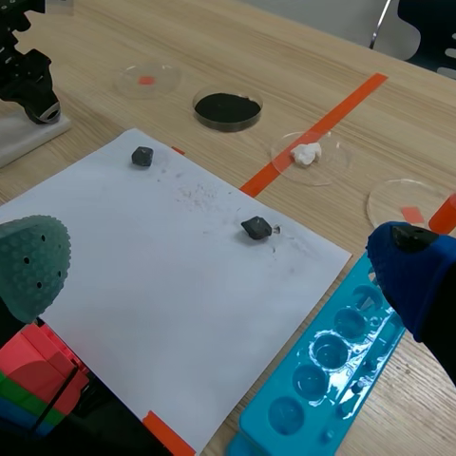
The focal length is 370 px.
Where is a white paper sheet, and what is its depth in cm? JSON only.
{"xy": [178, 308], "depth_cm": 30.2}
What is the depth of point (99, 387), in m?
0.262
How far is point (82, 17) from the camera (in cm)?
62.8
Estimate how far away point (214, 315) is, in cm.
30.0
